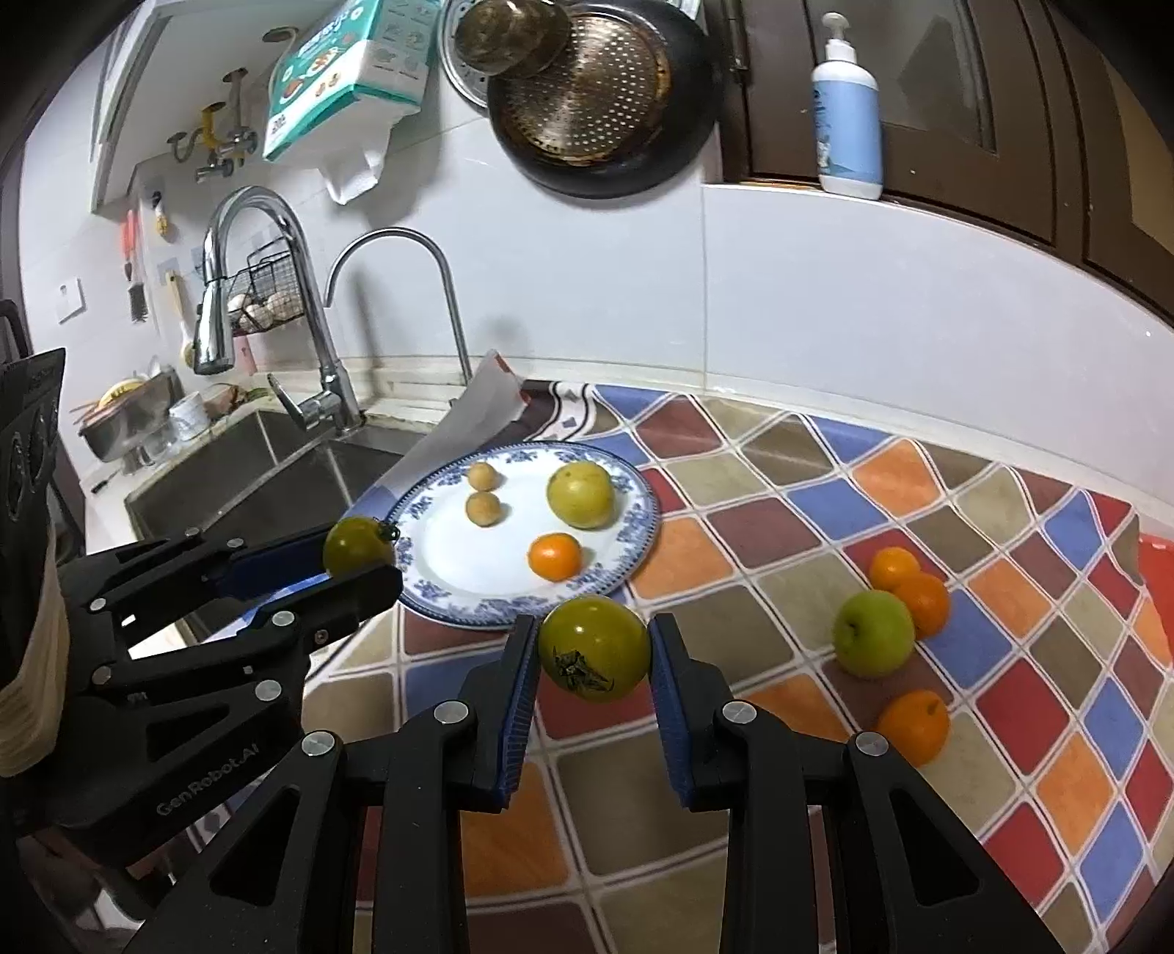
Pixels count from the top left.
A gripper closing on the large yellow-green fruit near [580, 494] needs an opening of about 1.9 inches.
